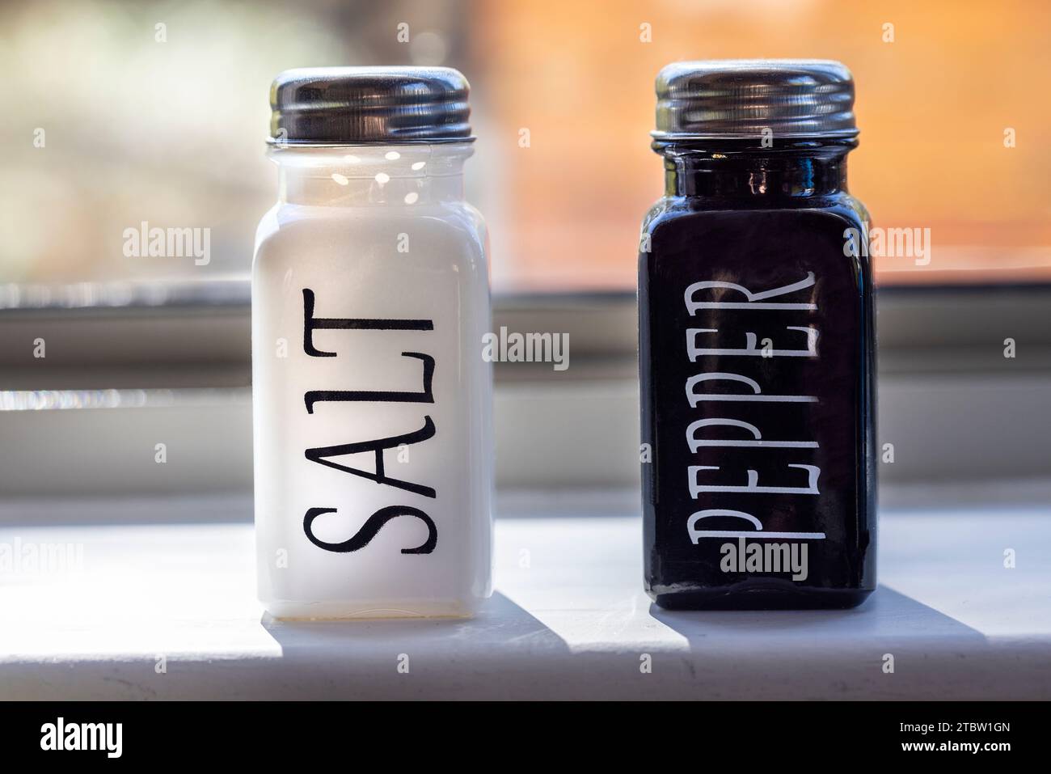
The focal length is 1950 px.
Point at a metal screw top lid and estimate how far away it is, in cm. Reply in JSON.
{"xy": [370, 105], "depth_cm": 36.5}
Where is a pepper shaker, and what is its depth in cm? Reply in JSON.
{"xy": [757, 346], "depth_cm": 36.9}
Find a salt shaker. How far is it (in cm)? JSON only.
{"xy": [370, 349], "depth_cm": 37.3}
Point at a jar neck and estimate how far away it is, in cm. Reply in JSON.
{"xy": [371, 174], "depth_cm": 37.7}
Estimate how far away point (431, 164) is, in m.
0.38
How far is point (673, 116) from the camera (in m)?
0.37
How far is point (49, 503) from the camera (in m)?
0.50
